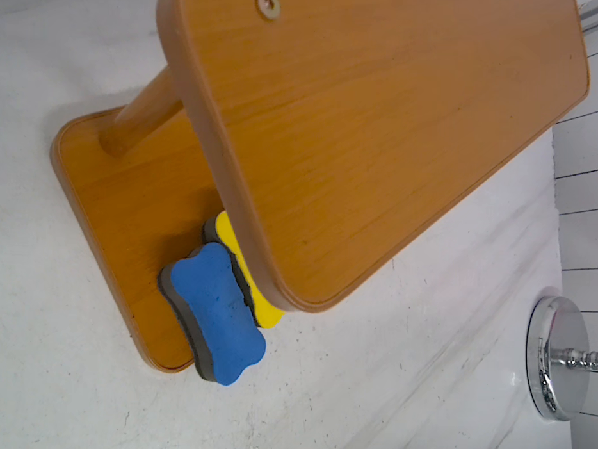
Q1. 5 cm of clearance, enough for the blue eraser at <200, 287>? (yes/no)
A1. Yes

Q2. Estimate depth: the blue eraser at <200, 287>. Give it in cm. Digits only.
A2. 23

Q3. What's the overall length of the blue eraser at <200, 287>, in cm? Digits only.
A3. 7

